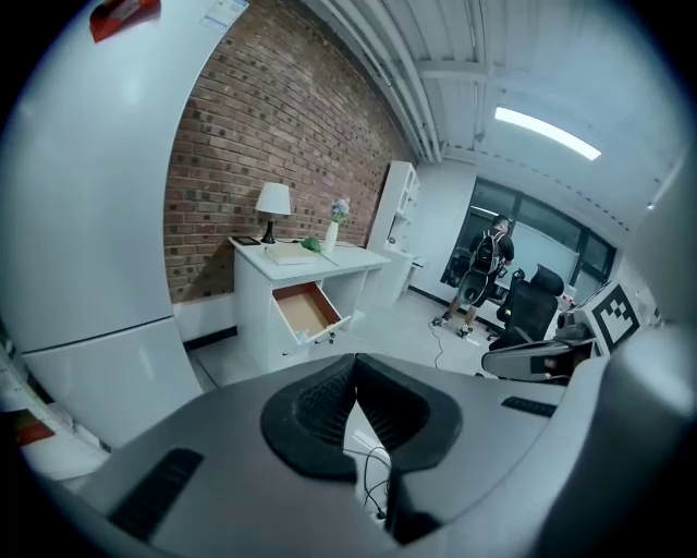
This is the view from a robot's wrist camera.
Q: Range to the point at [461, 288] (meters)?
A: 1.972 m
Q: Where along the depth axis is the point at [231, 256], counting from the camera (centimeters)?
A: 90.9 cm
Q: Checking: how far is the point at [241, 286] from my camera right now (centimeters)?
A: 83.2 cm
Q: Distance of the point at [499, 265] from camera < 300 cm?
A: yes
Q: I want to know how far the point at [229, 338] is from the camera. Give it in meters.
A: 1.015 m
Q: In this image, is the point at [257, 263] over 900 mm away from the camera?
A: no
